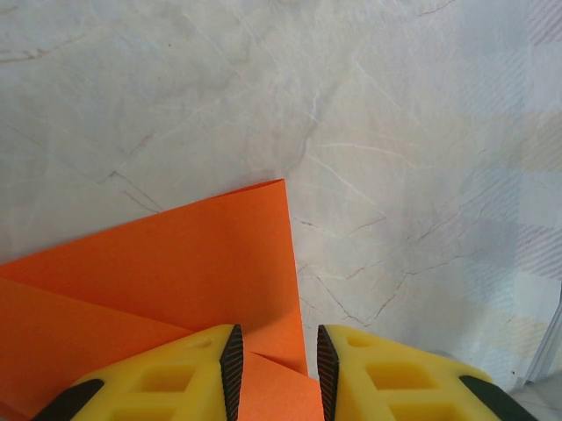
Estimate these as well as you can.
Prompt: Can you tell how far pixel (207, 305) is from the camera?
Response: 8.7 cm

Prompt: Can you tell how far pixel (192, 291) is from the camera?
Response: 8.3 cm

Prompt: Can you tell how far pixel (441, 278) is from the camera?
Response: 18.9 cm

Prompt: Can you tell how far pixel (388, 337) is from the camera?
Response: 15.7 cm

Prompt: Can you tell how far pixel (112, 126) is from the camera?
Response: 6.9 cm

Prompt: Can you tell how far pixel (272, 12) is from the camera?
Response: 9.1 cm

